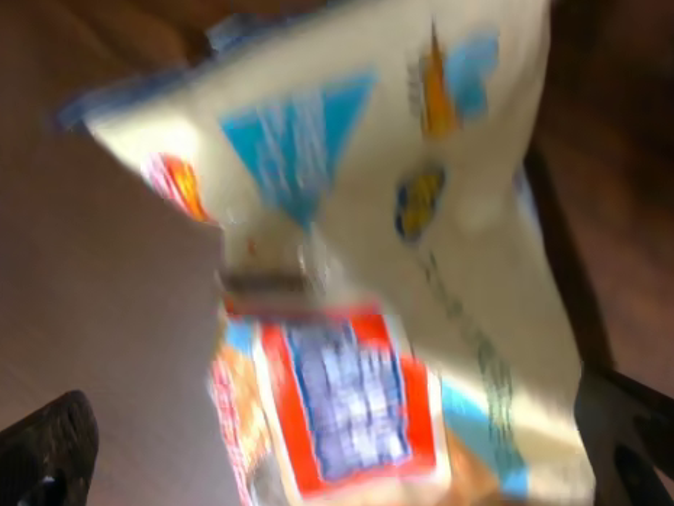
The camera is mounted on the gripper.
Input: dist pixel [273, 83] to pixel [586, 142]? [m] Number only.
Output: 0.096
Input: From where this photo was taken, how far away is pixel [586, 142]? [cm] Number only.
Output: 13.7
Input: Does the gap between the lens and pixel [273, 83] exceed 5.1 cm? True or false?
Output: True.
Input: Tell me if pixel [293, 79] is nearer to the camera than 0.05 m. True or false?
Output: False.
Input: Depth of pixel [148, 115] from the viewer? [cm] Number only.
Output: 10.9
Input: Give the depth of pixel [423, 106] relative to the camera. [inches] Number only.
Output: 3.3
